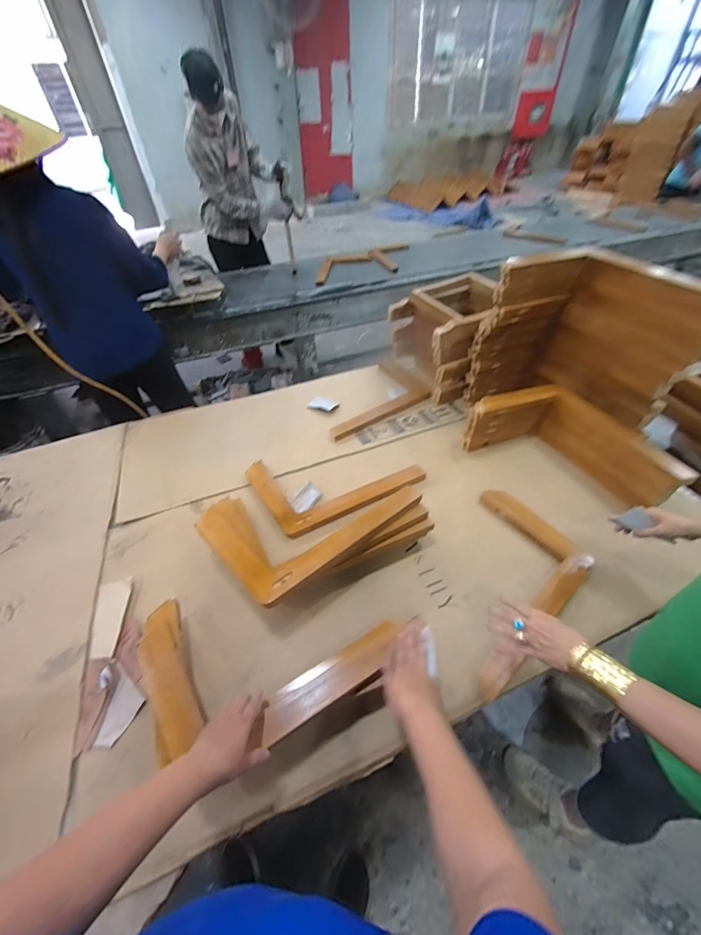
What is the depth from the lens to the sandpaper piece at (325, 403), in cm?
139.4
